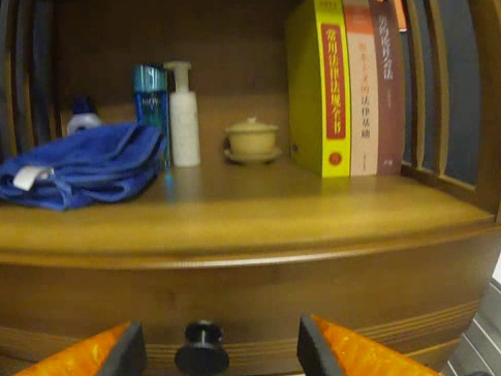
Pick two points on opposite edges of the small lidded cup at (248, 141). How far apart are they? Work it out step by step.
Physical span: about 7.8 cm
Endpoints: (224, 143), (276, 139)
Span in pixels = sqrt((276 - 224)^2 + (143 - 139)^2) = 52 px
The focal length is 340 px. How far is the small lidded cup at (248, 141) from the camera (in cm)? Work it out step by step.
Distance = focal length * physical span / span in pixels = 340 * 7.8 / 52 = 51.0 cm
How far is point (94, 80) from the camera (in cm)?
54.2
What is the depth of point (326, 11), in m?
0.368
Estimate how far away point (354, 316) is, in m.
0.242
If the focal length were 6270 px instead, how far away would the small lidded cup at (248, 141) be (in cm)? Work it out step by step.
Distance = focal length * physical span / span in pixels = 6270 * 7.8 / 52 = 940.5 cm
